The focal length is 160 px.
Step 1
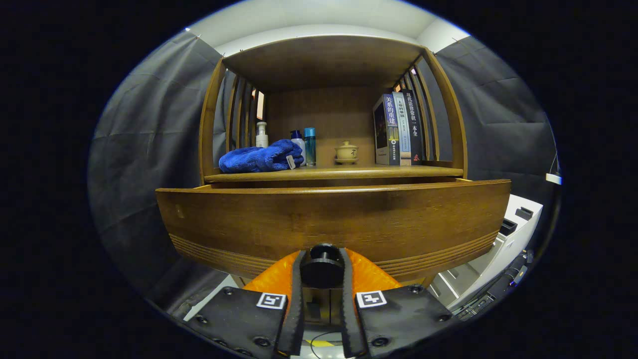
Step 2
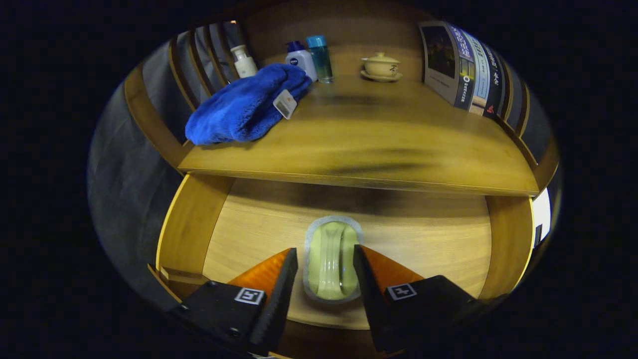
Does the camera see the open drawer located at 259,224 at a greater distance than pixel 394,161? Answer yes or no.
Yes.
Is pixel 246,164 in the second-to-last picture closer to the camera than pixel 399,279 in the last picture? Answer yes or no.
No.
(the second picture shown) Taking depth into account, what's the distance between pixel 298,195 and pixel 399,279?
20.6cm.
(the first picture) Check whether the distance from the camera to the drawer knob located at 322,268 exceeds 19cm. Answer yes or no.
No.
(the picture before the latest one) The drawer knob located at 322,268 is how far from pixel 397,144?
42.6cm.
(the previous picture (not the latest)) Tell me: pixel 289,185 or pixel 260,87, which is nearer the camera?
Pixel 289,185.
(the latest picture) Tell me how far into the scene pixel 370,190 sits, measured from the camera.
23.8cm.
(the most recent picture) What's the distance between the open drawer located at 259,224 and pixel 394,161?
22.0cm.
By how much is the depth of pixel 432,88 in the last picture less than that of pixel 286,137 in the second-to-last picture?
40.8cm.
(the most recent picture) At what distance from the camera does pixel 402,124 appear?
15.4cm.
